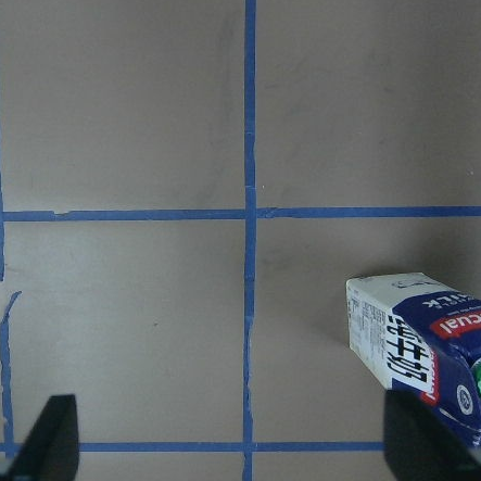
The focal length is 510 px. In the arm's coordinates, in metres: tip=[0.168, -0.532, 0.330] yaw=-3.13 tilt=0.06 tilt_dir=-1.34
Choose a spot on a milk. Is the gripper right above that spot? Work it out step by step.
Milk: at (439, 357)
Where the gripper would land: (208, 262)
Error right in the image ≈ 0.151 m
Error up in the image ≈ -0.047 m
Image right, in the arm's axes = (cos(yaw), sin(yaw)) = (cos(-3.13), sin(-3.13)) = (-1.000, -0.012)
Image up, in the arm's axes = (-sin(yaw), cos(yaw)) = (0.012, -1.000)
Move = error right · image right + error up · image up = 0.151 · (-1.000, -0.012) + (-0.047) · (0.012, -1.000) = (-0.152, 0.045) m
New position = tip + move = (0.168, -0.532) + (-0.152, 0.045) = (0.016, -0.487) m
Length of the move = √((-0.152)² + 0.045²) = 0.159 m
Lined up (within 0.02 m)? 0.159 ≥ 0.02, so no
